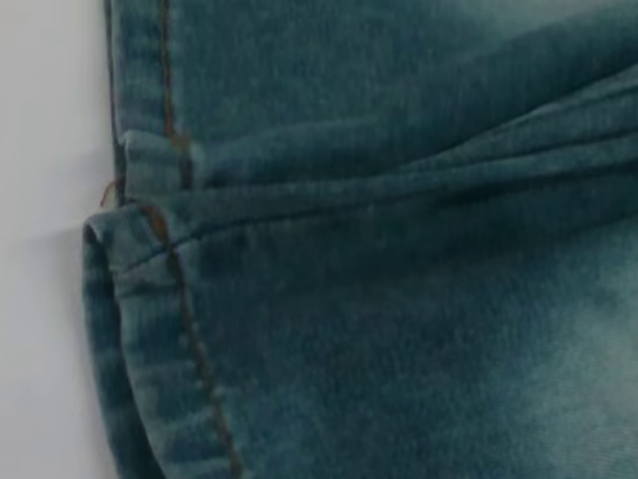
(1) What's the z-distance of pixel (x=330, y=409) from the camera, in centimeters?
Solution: 23.8 cm
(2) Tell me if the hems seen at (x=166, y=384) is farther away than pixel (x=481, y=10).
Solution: no
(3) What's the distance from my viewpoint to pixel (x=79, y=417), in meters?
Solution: 0.239 m
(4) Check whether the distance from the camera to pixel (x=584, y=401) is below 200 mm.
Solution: no
